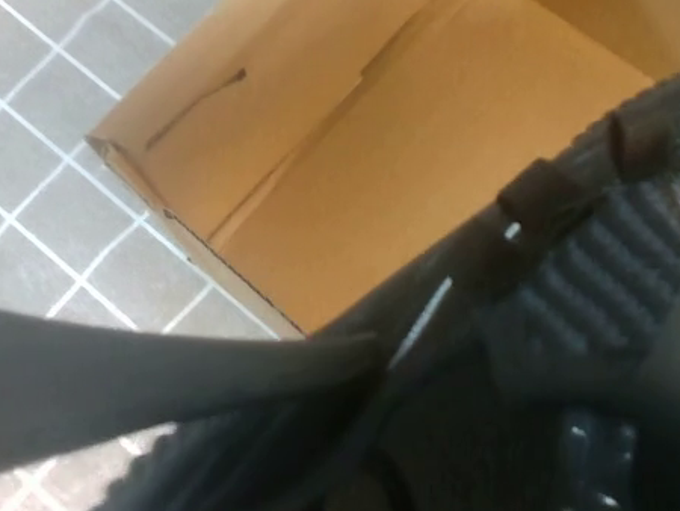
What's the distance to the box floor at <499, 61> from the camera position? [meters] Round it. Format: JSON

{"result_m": 0.44}

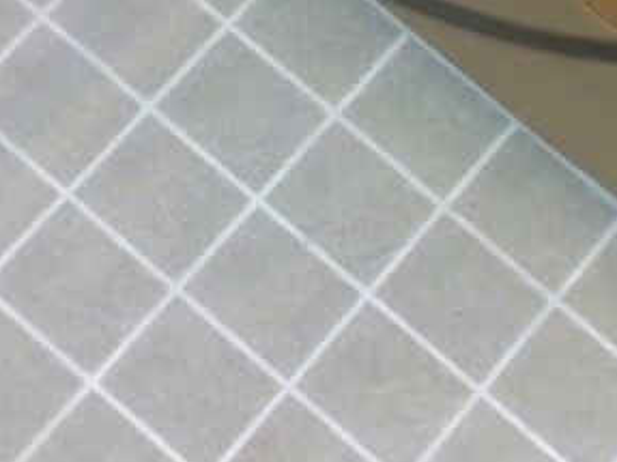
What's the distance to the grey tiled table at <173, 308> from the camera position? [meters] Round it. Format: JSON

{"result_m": 0.42}

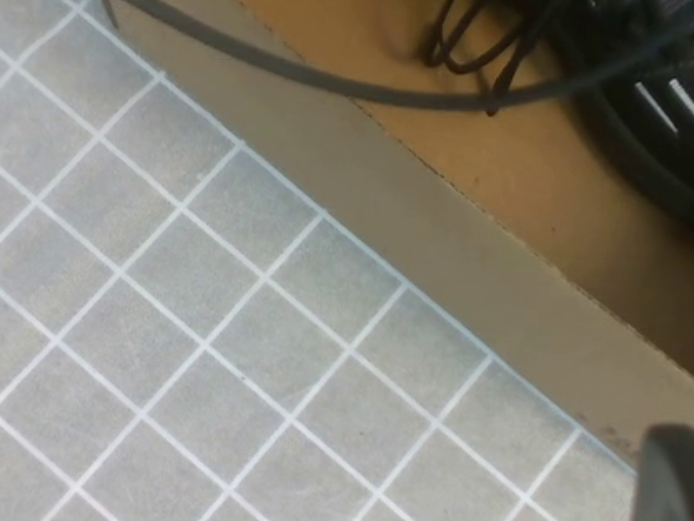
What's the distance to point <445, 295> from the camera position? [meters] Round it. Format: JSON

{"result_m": 0.42}

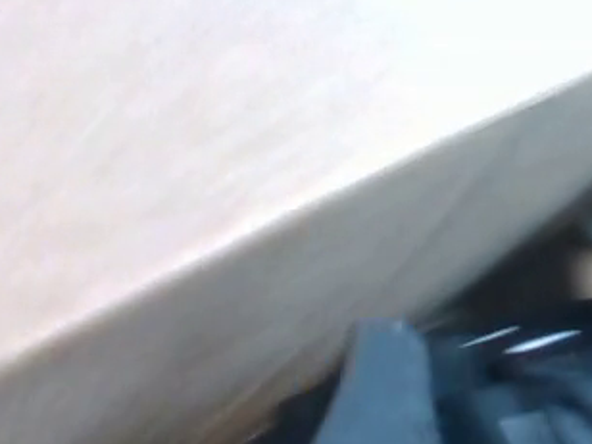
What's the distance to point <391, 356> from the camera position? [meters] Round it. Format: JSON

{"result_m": 0.10}

